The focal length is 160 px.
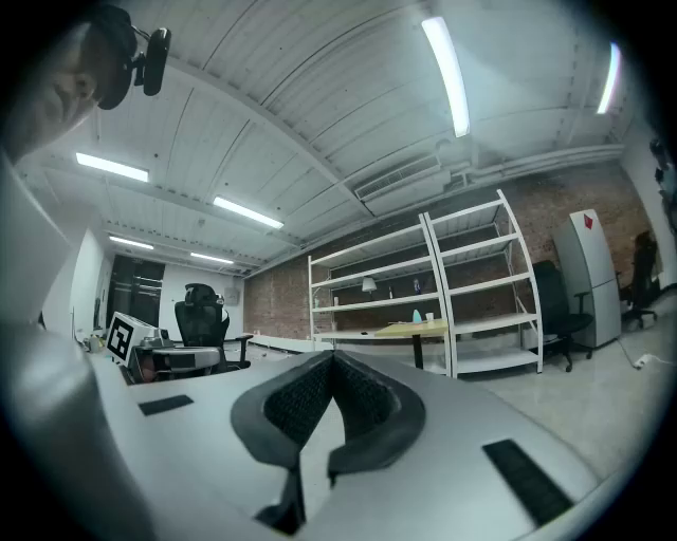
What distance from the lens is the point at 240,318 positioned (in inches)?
222.94

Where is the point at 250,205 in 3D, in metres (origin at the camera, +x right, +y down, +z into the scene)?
(-1.535, -1.214, 2.619)

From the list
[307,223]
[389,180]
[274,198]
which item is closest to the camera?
[389,180]

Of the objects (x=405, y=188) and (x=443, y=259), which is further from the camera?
(x=405, y=188)

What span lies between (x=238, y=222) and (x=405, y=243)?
3119 millimetres

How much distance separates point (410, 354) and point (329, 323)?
158.4 cm

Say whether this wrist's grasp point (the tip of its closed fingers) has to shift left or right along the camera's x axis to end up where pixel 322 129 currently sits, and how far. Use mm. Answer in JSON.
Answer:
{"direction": "left", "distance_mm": 132}

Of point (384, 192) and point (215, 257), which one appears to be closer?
point (384, 192)

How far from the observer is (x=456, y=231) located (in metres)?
1.954

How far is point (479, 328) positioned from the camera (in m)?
1.219

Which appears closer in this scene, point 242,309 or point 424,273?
point 424,273

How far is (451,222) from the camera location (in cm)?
167.7

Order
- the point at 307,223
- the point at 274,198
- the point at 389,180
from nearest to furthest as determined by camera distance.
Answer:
the point at 389,180
the point at 274,198
the point at 307,223

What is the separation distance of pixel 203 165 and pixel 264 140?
1005mm

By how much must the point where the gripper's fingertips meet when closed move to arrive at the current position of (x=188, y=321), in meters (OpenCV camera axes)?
(-1.126, 0.339, 0.859)

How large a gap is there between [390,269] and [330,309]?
3.467 feet

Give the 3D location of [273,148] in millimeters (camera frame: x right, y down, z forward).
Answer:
(-766, -1561, 1661)

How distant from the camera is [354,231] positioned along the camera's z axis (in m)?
3.203

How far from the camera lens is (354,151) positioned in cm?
181.9

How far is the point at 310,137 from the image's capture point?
1598 millimetres

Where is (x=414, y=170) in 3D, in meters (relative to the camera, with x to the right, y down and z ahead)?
(1.087, -1.375, 1.833)

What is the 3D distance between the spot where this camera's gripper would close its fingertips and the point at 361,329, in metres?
2.821

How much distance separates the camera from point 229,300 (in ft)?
17.913

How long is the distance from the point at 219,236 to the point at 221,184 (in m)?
1.833

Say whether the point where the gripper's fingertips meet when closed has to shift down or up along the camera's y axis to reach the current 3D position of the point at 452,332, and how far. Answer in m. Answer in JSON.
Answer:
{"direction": "down", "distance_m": 0.571}

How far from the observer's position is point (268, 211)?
2853 mm

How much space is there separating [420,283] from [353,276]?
103.4 centimetres
